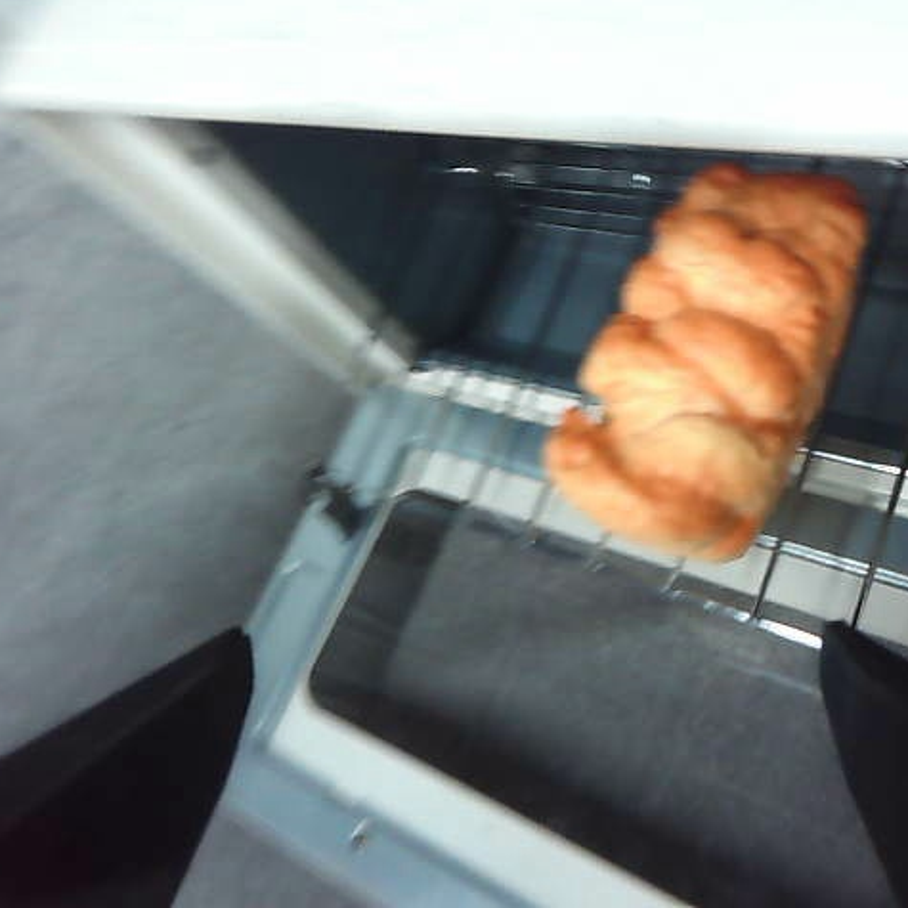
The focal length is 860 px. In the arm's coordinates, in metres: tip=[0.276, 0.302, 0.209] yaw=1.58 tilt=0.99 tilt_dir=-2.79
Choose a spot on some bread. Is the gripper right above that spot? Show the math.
Bread: pixel (721, 354)
Spot straight below the gripper: (799, 820)
Error right in the picture ≈ 0.020 m (measured parallel to the ground, though from here the point appears left of the landing spot)
Error up in the picture ≈ 0.082 m
Picture right, in the arm's axes = (cos(yaw), sin(yaw)) = (cos(1.58), sin(1.58)) = (-0.009, 1.000)
Picture up, in the arm's axes = (-sin(yaw), cos(yaw)) = (-1.000, -0.009)
Move = error right · picture right + error up · picture up = 0.020 · (-0.009, 1.000) + 0.082 · (-1.000, -0.009) = (-0.082, 0.019) m
New position = tip + move = (0.276, 0.302) + (-0.082, 0.019) = (0.194, 0.321) m
Length of the move = √((-0.082)² + 0.019²) = 0.084 m
Lined up (within 0.02 m)? 0.084 ≥ 0.02, so no
